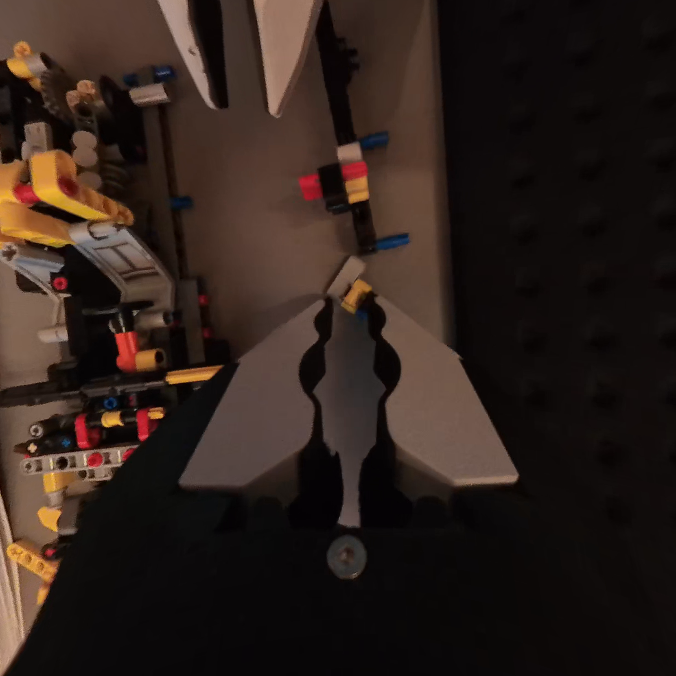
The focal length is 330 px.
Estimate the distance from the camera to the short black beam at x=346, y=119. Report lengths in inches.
5.2 inches

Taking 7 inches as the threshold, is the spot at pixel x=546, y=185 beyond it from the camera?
no

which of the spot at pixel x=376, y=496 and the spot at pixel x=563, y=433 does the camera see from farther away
the spot at pixel x=376, y=496

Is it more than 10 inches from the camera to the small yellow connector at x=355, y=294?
no

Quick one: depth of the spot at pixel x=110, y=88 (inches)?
5.9 inches

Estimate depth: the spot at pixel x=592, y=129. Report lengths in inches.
4.6 inches

